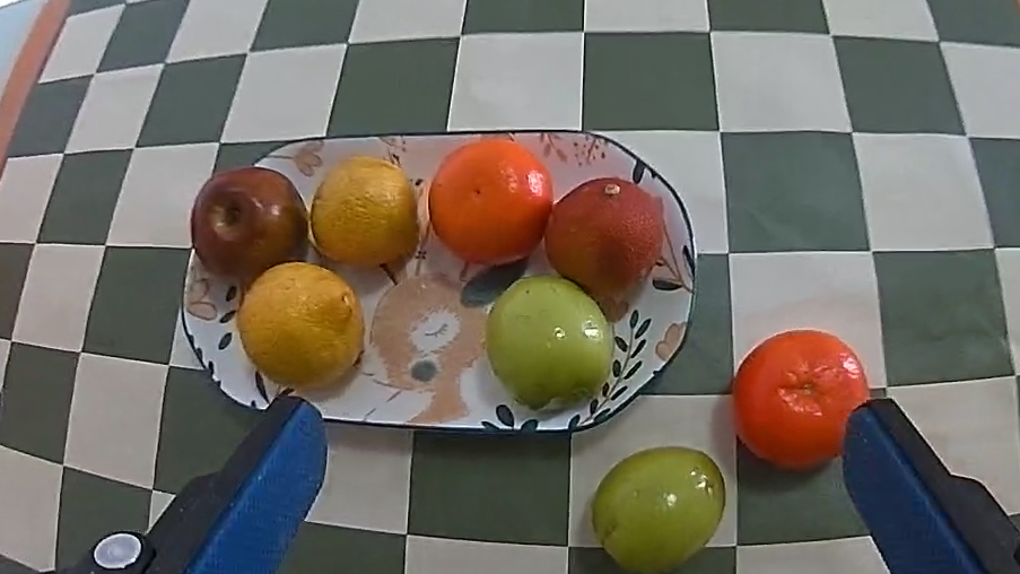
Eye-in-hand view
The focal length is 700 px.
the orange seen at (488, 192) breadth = 0.059 m.
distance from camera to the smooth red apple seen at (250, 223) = 0.313 m.
